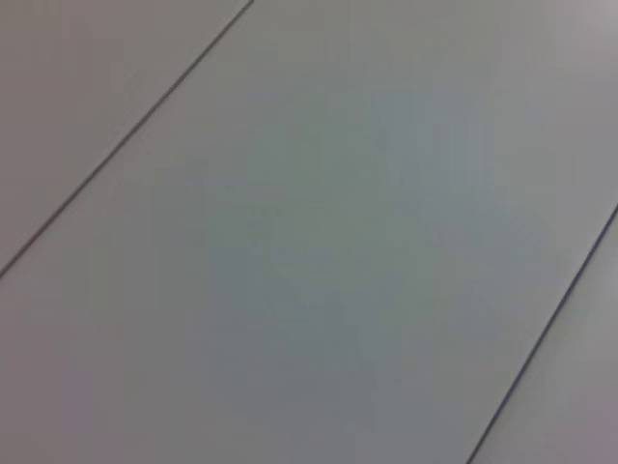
Less than 700 mm between the lens and pixel (15, 286)? Answer yes or no.
yes
Does pixel (456, 420) appear closer to the camera than pixel (200, 109) in this picture? Answer yes or no.
yes
distance from pixel (456, 420) to pixel (179, 92)? Give it in millimetres. Roughly is fine. Digits only.
390
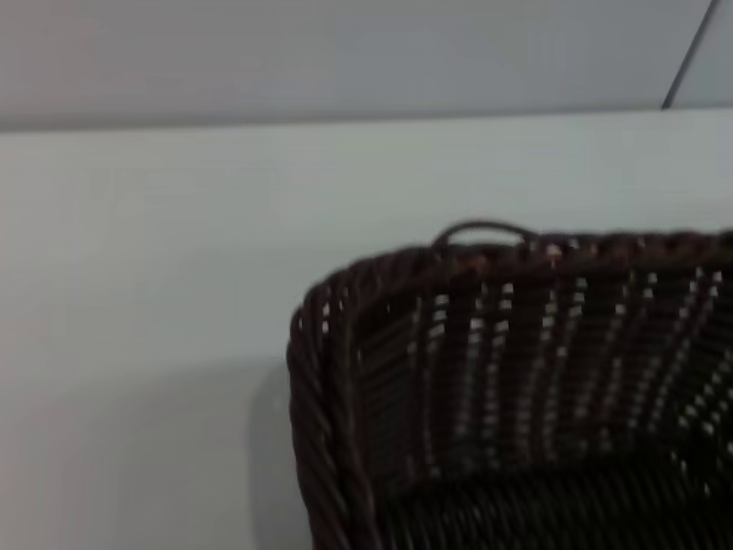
Less than 710 mm between the lens and pixel (458, 424)? Answer yes or no.
yes
Does pixel (43, 464) appear closer to the camera than pixel (232, 125) in this picture? Answer yes or no.
yes
distance from pixel (232, 125) to pixel (11, 314)? Give it in millimetres. Roughly is fine. Digits only.
166
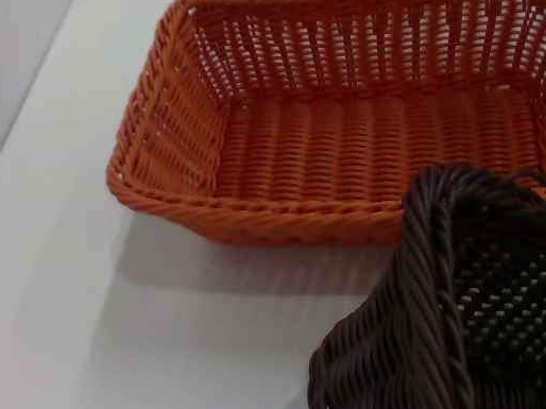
Less than 600 mm between the lens and pixel (187, 340)? Answer yes or no.
yes
Does pixel (495, 142) appear closer to the camera than pixel (5, 50) in this picture? Answer yes or no.
yes
distance from pixel (5, 50) to pixel (260, 20)? Give it in millimetres. Roughly is fine. Digits only.
243
